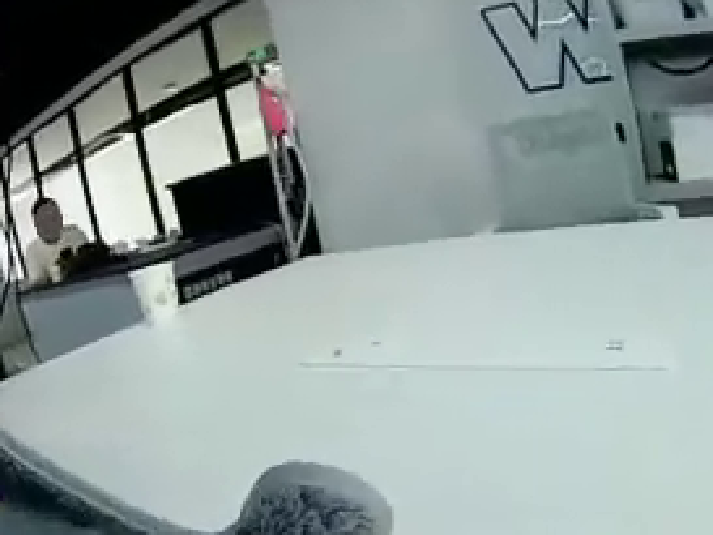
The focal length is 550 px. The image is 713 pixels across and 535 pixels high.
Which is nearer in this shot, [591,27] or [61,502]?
[61,502]

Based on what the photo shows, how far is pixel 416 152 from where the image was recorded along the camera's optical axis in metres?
2.62

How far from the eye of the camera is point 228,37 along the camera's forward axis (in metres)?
3.76

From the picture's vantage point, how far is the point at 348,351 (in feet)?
1.54

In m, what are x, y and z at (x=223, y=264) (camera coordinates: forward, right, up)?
(2.545, -0.624, 0.016)

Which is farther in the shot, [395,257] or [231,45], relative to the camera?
[231,45]

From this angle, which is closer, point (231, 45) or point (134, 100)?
point (231, 45)

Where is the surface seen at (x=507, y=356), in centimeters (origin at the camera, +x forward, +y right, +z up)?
(38.4, 11.0, -6.2)

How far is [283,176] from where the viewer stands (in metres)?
2.75

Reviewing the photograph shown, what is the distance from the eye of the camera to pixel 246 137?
3889 millimetres

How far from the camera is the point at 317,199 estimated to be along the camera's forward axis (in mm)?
2867

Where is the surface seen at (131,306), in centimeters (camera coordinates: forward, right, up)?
(215.8, -93.1, -15.3)

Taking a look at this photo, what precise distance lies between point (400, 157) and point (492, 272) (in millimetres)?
2058

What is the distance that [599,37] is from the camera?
218.2 centimetres

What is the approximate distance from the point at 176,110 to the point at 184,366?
13.469 ft

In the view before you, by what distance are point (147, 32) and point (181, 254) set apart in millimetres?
2792

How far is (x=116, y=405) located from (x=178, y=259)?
6.485 ft

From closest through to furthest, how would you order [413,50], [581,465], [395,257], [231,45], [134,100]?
[581,465], [395,257], [413,50], [231,45], [134,100]

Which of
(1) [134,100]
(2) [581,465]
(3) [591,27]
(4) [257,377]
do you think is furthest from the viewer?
(1) [134,100]

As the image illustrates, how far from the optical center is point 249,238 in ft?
8.89

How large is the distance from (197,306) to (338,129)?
204.9 cm

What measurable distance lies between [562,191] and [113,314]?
1851 mm

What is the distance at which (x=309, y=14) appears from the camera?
264.3 cm
